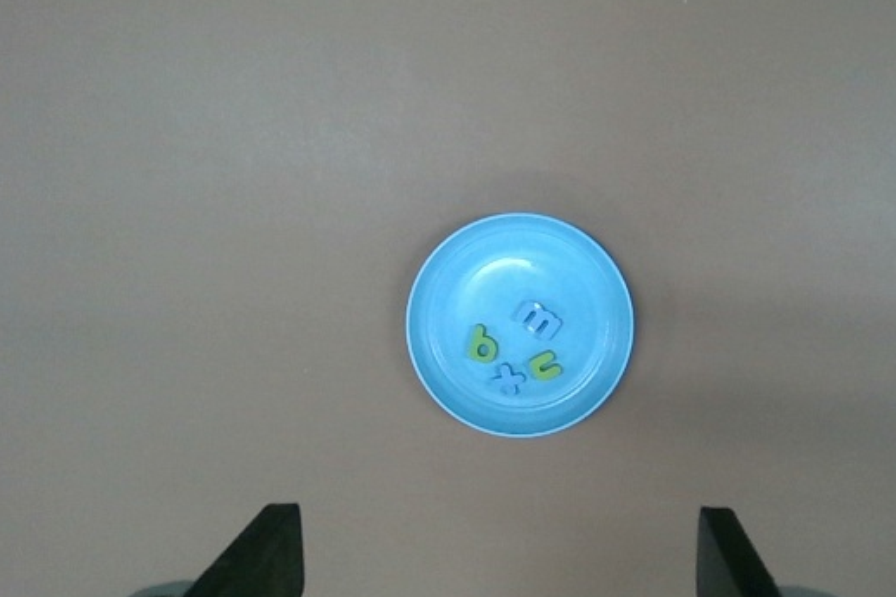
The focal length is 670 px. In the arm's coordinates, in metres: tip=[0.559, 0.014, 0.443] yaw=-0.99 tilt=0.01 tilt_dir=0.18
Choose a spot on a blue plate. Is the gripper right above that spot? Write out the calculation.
Blue plate: pixel (519, 317)
Going straight down, the gripper lands at: (529, 321)
Gap right in the image: about -0.008 m
Gap up in the image: about 0.004 m
Image right, in the arm's axes = (cos(yaw), sin(yaw)) = (cos(-0.99), sin(-0.99)) = (0.549, -0.836)
Image up, in the arm's axes = (-sin(yaw), cos(yaw)) = (0.836, 0.549)
Move = gap right * image right + gap up * image up = -0.008 * (0.549, -0.836) + 0.004 * (0.836, 0.549) = (-0.001, 0.009) m
New position = tip + move = (0.559, 0.014) + (-0.001, 0.009) = (0.558, 0.023) m
Length of the move = sqrt((-0.001)^2 + 0.009^2) = 0.009 m
Lined up (within 0.02 m)? 0.009 < 0.02, so yes
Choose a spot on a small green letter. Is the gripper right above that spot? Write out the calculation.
Small green letter: pixel (485, 348)
Going straight down, the gripper lands at: (529, 321)
Gap right in the image: about -0.041 m
Gap up in the image: about -0.024 m
Image right, in the arm's axes = (cos(yaw), sin(yaw)) = (cos(-0.99), sin(-0.99)) = (0.549, -0.836)
Image up, in the arm's axes = (-sin(yaw), cos(yaw)) = (0.836, 0.549)
Move = gap right * image right + gap up * image up = -0.041 * (0.549, -0.836) + (-0.024) * (0.836, 0.549) = (-0.043, 0.021) m
New position = tip + move = (0.559, 0.014) + (-0.043, 0.021) = (0.516, 0.035) m
Length of the move = sqrt((-0.043)^2 + 0.021^2) = 0.048 m
Lined up (within 0.02 m)? 0.048 >= 0.02, so no
